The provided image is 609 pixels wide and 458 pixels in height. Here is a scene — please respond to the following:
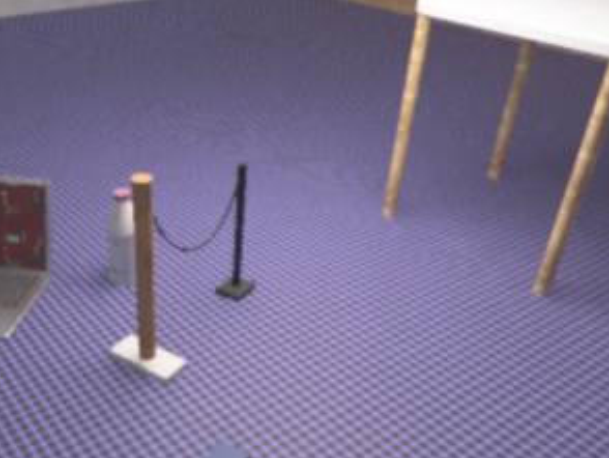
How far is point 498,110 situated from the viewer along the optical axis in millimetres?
2353

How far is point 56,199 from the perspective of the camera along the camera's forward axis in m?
1.575

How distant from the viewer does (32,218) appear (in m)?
1.243

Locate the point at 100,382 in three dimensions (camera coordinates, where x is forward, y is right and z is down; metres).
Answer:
(1.040, -0.319, 0.239)

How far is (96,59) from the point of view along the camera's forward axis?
2.624 meters

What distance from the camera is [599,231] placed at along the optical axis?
1661 mm

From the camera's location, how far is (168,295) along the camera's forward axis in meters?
1.273

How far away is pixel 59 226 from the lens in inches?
57.62

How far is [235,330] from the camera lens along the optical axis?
1.199 metres

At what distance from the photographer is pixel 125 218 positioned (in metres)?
1.227
